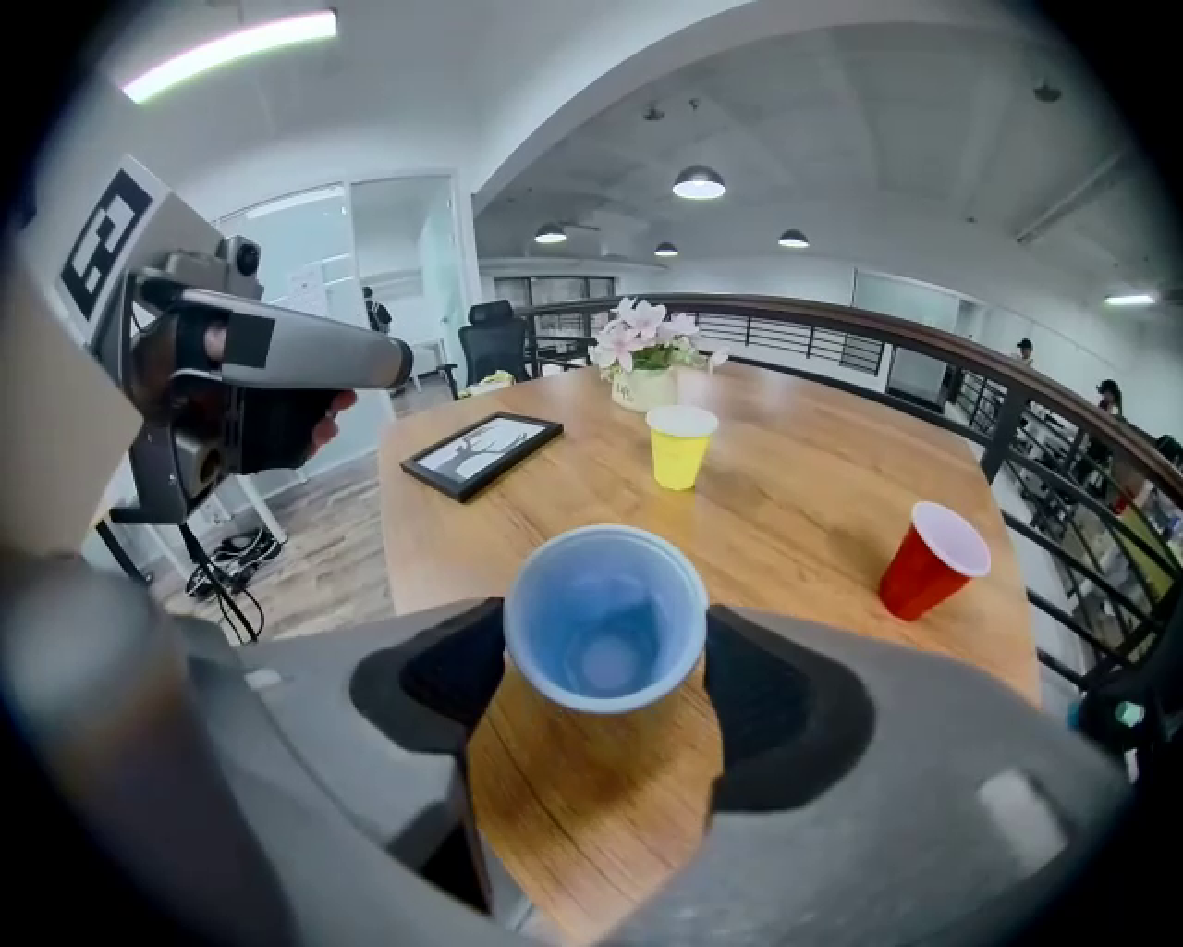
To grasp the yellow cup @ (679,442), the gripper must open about 0.06m.
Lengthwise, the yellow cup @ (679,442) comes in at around 0.09m.
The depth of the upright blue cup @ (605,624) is 0.11m.
